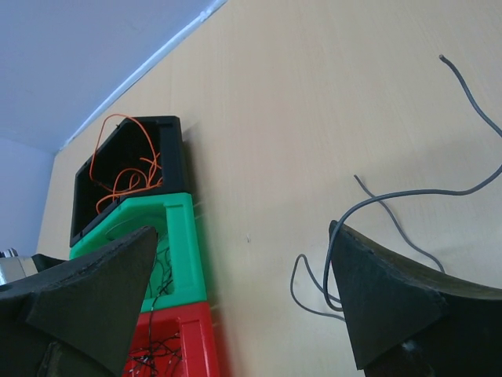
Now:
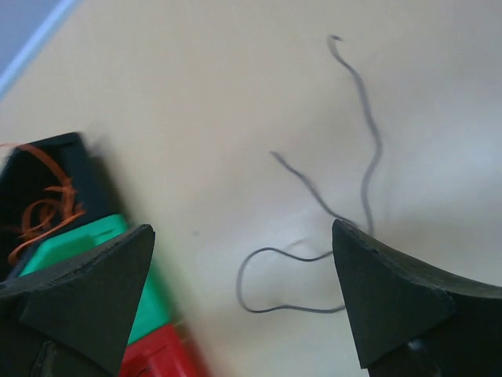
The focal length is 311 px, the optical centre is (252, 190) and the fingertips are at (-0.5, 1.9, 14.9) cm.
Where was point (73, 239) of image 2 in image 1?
[148, 203]
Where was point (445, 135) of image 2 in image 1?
out of view
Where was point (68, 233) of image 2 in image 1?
[146, 198]
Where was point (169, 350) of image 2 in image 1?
[199, 325]
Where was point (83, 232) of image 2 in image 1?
[158, 200]
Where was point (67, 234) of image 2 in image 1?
[145, 198]
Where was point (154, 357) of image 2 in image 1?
[184, 326]
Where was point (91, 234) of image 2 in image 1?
[164, 204]
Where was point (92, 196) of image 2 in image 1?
[171, 173]
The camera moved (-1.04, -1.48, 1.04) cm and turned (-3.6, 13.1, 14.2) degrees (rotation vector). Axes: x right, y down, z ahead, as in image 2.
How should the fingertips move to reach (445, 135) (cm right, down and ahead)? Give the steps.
Match in image 1: out of view, so can't triangulate
Estimated depth ≈ 19.8 cm
Right of the camera = (x − centre x) × depth / focal length = (445 − 252) × 19.8 / 311 = 12.3 cm
Down from the camera = (y − centre y) × depth / focal length = (135 − 190) × 19.8 / 311 = -3.5 cm
From the fingertips = (right, down, depth) − fingertips = (12.3, -3.5, 19.8) − (-0.5, 1.9, 14.9) = (12.8, -5.4, 4.9) cm
Between the fingers? no
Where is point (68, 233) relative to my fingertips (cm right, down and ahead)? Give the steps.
Match in image 1: (146, 198)
Lens distortion: small
Without the rotation = (146, 198) rotated by (3.6, -13.1, -14.2) degrees = (63, 216)
Parallax in y = 216 − 233 = -17 px
Pixels from centre = 216 − 190 = 26 px
Depth = (focal length × move down − pixels from centre × move ahead) / parallax = (311 × (-1.48) − 26 × 1.04) / (-17) = (-460.28 − 27.04) / (-17) = -487.32 / (-17) = 28.7 cm
Right of the camera ≈ -17.2 cm
Down from the camera ≈ 4.0 cm
From the fingertips = (right, down, depth) − fingertips = (-17.2, 4.0, 28.7) − (-0.5, 1.9, 14.9) = (-16.7, 2.1, 13.8) cm
Between the fingers? no
